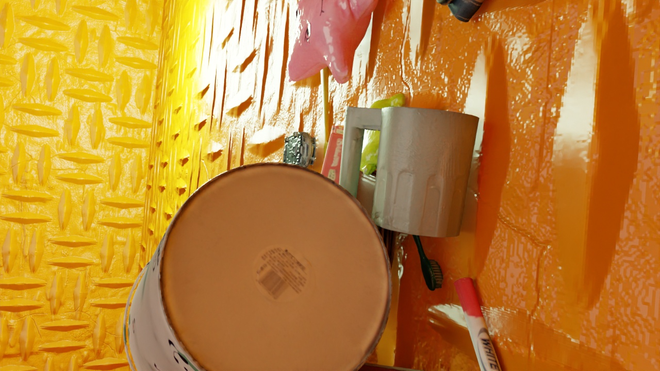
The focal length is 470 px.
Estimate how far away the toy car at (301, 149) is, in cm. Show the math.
Edges: (301, 131), (302, 166)
Actual size ≈ 5.3 cm
Size in the image = √((302 - 301)² + (166 - 131)²) = 35 px
Depth = focal length × actual size / size in the image = 470 × 5.3 / 35 = 71.2 cm
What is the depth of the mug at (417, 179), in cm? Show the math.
Edges: (340, 172), (470, 172)
Actual size ≈ 11.7 cm
Size in the image = 470 - 340 = 130 px
Depth = focal length × actual size / size in the image = 470 × 11.7 / 130 = 42.3 cm
